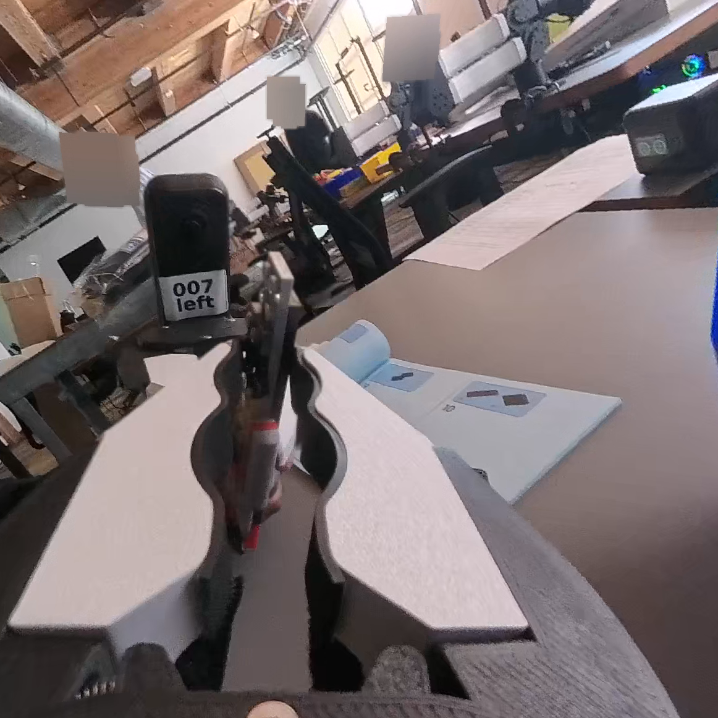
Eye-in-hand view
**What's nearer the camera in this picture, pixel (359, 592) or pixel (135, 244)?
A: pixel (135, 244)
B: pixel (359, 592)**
B: pixel (359, 592)

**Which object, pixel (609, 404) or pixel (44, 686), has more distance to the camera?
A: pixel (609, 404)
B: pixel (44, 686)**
A: pixel (609, 404)

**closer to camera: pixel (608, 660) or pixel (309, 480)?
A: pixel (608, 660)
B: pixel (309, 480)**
A: pixel (608, 660)

